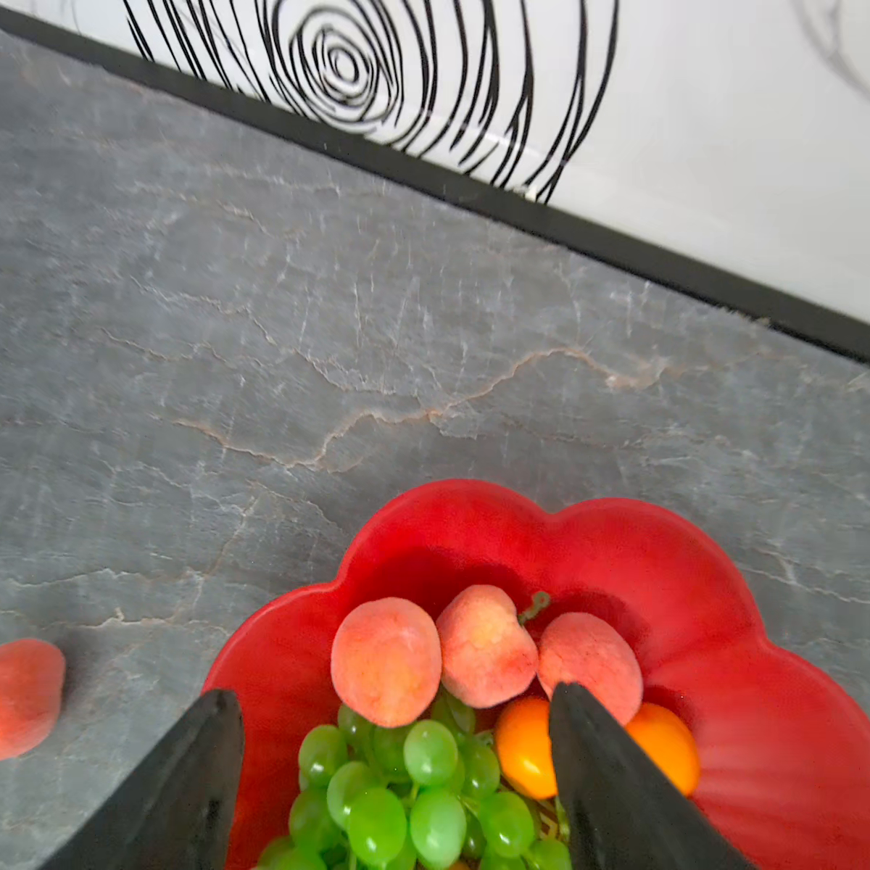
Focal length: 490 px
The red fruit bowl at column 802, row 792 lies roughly 18.4 cm from the fingertips.
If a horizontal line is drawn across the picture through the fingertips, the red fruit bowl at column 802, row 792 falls below it.
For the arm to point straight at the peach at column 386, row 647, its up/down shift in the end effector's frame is 5.2 cm down.
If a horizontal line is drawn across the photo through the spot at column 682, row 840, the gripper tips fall above it.
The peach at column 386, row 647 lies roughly 7.8 cm from the fingertips.
